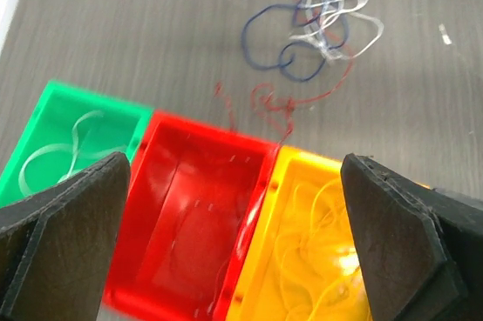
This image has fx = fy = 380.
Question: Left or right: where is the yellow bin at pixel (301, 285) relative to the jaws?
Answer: Looks like right.

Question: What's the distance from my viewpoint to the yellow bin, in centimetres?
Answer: Depth: 34.7 centimeters.

